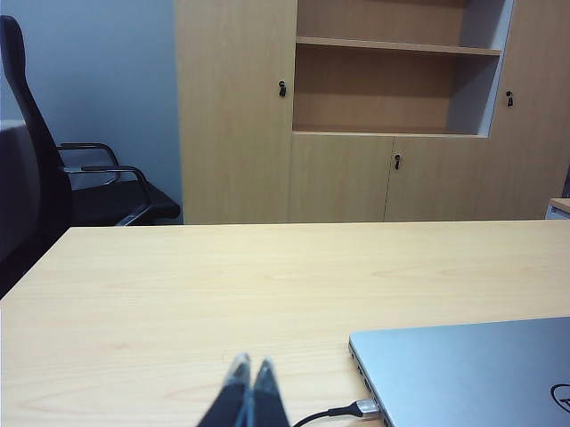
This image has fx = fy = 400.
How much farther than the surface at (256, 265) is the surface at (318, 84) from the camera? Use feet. 5.5 ft
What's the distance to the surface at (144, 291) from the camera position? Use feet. 1.7 ft
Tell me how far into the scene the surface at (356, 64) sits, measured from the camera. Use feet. 7.4 ft
